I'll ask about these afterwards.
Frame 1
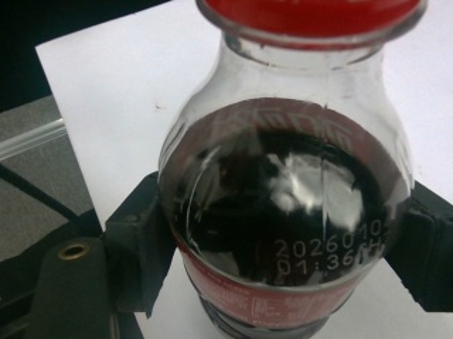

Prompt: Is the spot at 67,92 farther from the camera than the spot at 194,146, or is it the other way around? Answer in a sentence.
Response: The spot at 67,92 is the more distant one.

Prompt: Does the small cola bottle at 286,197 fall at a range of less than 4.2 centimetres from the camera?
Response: no

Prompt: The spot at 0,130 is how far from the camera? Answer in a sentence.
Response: The camera is 127.5 centimetres from the spot at 0,130.

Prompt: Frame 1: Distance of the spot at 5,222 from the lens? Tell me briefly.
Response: About 100.9 centimetres.

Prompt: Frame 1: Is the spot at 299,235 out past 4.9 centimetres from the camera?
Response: yes

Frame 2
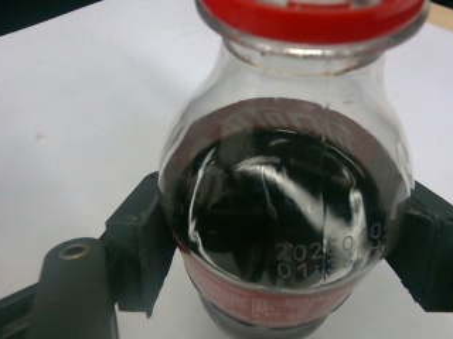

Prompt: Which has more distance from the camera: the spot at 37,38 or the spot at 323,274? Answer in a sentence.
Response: That would be the spot at 37,38.

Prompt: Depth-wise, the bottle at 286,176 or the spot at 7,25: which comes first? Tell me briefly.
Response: The bottle at 286,176, I think.

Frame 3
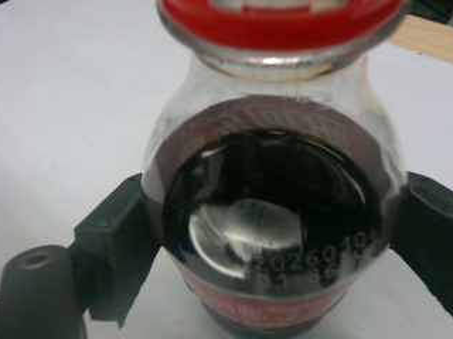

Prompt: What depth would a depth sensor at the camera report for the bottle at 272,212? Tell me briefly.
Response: Approximately 6.7 centimetres.

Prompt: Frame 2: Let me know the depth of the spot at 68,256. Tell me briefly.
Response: Close to 6.8 centimetres.

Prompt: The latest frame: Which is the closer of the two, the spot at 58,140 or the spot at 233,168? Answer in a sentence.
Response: I'd say the spot at 233,168.

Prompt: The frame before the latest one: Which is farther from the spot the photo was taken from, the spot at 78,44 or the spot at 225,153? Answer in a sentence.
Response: I'd go with the spot at 78,44.

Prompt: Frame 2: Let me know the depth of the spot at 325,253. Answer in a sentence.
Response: I'd say 6.5 centimetres.

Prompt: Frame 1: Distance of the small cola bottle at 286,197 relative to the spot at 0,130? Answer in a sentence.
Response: That's roughly 152.3 centimetres.

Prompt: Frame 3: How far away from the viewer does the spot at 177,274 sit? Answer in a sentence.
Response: It's 16.3 centimetres away.

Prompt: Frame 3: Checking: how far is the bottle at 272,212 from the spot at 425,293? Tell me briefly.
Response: Close to 12.8 centimetres.

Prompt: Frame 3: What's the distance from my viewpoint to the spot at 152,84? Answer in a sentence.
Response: That's 26.1 centimetres.

